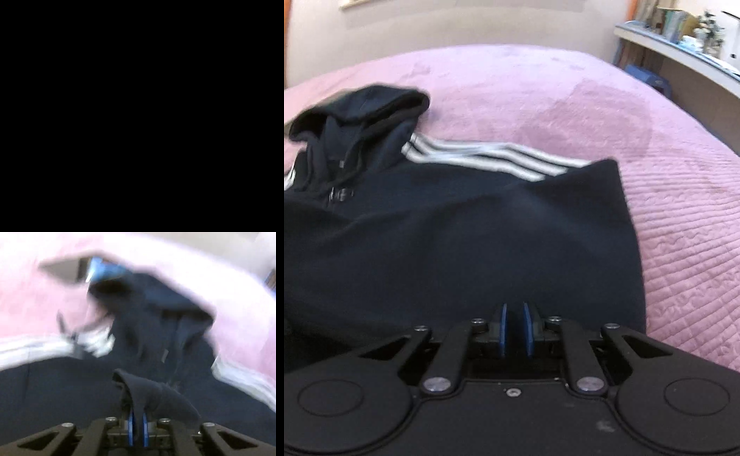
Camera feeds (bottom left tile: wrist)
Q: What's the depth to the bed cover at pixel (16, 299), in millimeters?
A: Somewhere near 322 millimeters.
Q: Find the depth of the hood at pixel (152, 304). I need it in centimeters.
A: I'd say 35 centimeters.
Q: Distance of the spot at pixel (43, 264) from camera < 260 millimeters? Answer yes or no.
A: No
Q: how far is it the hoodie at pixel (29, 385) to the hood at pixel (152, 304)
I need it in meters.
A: approx 0.24 meters
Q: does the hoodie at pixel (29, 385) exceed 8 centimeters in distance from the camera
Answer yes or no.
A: Yes
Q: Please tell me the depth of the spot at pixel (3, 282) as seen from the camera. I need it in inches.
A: About 14 inches.
